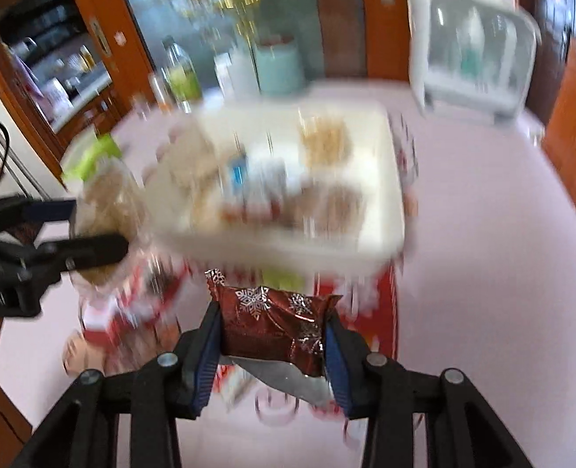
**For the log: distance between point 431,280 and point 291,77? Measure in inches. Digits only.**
19.5

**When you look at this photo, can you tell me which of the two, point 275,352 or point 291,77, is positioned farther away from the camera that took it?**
point 291,77

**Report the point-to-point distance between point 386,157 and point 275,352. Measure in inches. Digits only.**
11.6

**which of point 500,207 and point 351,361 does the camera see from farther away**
point 500,207

